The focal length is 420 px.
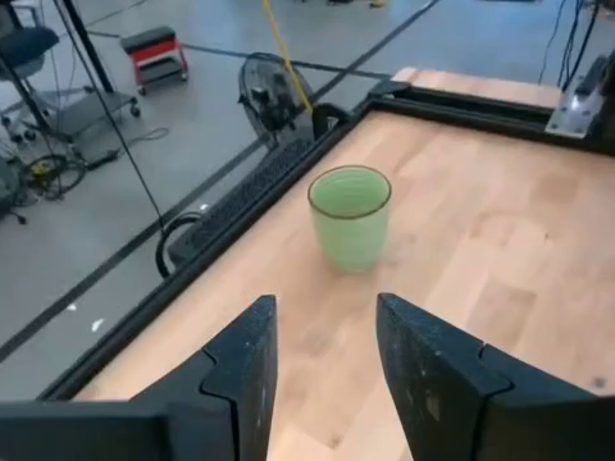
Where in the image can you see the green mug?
(350, 214)

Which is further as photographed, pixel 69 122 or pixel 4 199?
pixel 69 122

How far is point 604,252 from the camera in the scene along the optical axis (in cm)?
48.0

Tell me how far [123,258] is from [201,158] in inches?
31.01

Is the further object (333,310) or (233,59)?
(233,59)

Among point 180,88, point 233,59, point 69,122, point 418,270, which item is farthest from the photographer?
point 233,59

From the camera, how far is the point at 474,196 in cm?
57.2

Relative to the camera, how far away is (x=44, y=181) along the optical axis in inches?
91.57

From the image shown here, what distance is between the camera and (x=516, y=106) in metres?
0.69

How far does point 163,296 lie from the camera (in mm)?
484

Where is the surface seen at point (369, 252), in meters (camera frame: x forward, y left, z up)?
(0.459, -0.067, -0.025)

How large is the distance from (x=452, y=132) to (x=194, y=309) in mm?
494

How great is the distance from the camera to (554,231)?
512mm

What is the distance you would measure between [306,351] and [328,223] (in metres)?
0.13

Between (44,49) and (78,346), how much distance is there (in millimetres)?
2226

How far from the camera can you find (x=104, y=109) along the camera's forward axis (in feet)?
8.85

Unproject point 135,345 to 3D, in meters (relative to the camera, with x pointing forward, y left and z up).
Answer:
(0.455, 0.194, -0.129)

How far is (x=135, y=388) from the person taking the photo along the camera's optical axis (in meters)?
0.42
